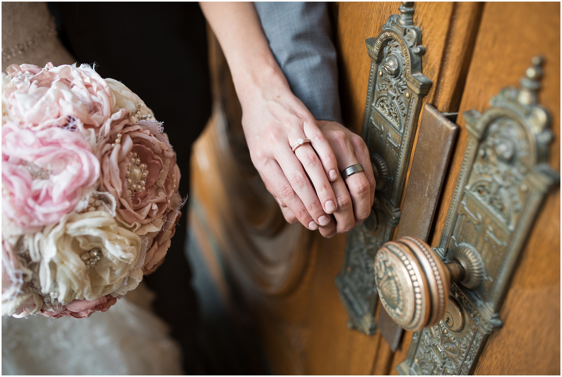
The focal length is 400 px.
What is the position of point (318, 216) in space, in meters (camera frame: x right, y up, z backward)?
(0.04, -0.03, -0.43)

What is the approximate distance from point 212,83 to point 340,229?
0.82m

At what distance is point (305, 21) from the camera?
51 centimetres

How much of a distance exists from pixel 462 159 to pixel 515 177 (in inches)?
2.2

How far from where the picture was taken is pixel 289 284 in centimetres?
87

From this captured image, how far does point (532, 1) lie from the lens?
0.27 metres

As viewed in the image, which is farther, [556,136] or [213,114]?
[213,114]

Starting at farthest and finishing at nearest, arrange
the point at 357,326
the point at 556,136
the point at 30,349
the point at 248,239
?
1. the point at 248,239
2. the point at 30,349
3. the point at 357,326
4. the point at 556,136

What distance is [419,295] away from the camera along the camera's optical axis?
344 millimetres

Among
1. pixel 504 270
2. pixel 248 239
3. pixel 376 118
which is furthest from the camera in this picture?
pixel 248 239

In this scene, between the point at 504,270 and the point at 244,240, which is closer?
the point at 504,270

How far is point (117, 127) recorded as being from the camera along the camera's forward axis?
1.21ft

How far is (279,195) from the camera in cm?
44

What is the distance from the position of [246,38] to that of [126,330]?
0.73 m

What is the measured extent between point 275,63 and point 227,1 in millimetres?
130

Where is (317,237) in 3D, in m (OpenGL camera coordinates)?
(0.06, -0.09, -0.71)

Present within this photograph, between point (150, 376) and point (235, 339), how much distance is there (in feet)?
1.45

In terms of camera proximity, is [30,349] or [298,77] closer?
[298,77]

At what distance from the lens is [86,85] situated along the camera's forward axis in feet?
1.25

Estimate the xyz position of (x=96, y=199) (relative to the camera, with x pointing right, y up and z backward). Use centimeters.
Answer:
(-16, -1, -34)

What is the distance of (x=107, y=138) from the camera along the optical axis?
360mm

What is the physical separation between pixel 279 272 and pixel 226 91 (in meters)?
0.45

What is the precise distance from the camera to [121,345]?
0.93 metres
